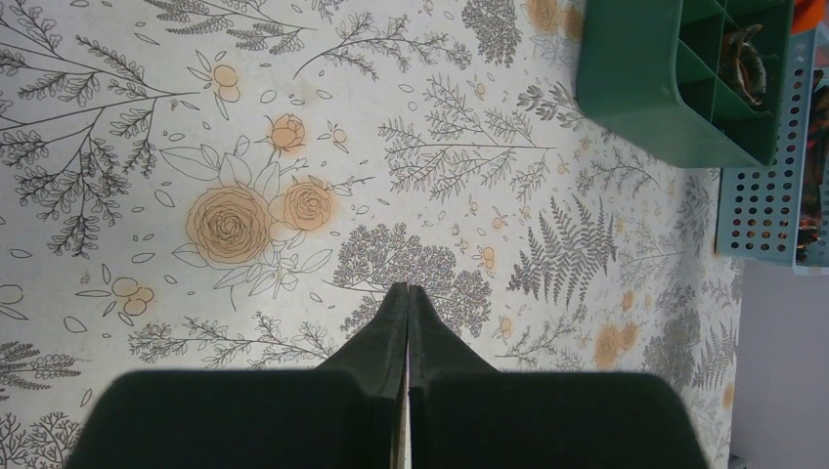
(1) how far till the fingertips are even with the green divided tray at x=651, y=92
(in meters)
Solution: 0.194 meters
(2) Give the horizontal offset in the image from the fingertips to the green divided tray at x=651, y=92. (in meters)
Solution: 0.172 meters right
